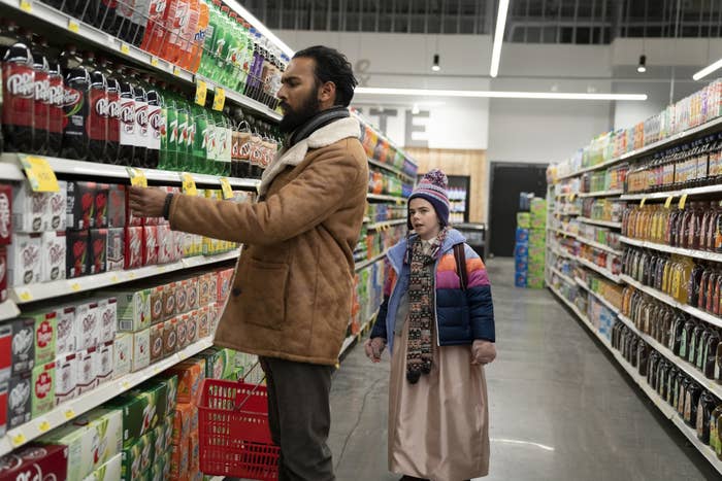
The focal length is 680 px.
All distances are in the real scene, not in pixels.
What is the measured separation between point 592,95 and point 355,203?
42.6 ft

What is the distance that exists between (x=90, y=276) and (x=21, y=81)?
0.68 m

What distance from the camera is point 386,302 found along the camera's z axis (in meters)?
3.64

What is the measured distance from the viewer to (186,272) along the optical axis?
11.4ft

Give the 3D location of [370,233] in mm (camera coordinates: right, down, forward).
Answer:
(112, -82, 7758)

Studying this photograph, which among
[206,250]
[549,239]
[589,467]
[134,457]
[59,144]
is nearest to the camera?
[59,144]

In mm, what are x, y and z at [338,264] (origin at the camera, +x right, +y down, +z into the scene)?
(-73, 78, 2240)

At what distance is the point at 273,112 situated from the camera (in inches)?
157

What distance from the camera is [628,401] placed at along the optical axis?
558 centimetres

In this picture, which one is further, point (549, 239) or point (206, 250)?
point (549, 239)

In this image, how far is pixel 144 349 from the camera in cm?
264

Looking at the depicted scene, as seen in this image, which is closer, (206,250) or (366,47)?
(206,250)

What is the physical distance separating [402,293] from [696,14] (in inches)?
633

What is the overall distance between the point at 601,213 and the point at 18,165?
7.76m

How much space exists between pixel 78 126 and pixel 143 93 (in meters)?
0.49

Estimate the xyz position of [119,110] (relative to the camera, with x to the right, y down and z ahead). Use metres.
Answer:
(-0.84, -0.45, 2.35)

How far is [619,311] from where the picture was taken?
6852 millimetres

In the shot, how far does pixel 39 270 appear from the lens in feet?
6.47

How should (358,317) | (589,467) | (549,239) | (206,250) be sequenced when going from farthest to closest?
(549,239) > (358,317) > (589,467) > (206,250)

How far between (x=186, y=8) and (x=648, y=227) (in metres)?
4.53

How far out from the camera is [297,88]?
7.44 feet

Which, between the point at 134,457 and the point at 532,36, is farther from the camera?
the point at 532,36

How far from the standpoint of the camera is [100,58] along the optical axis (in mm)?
2539
